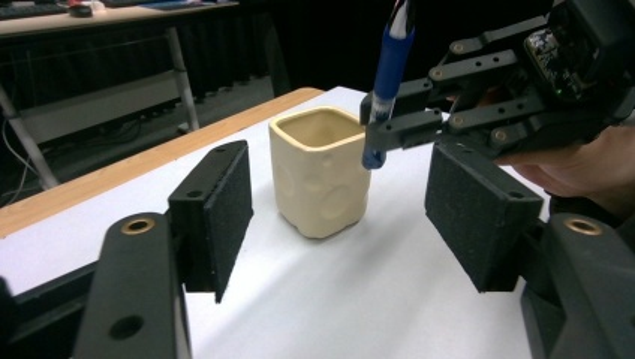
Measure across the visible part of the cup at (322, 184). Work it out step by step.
Real size ≈ 13.2 cm
Edges: (313, 107), (329, 235)
Size in pixels = √((329 − 313)² + (235 − 107)²) = 129 px
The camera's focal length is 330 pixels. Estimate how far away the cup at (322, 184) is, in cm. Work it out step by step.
Depth = focal length × real size ÷ size in pixels = 330 × 13.2 ÷ 129 = 33.8 cm
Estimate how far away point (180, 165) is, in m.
0.454
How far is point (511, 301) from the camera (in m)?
0.269
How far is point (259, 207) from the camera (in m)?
0.378
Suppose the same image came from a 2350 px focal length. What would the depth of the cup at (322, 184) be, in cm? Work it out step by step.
Depth = focal length × real size ÷ size in pixels = 2350 × 13.2 ÷ 129 = 240.5 cm
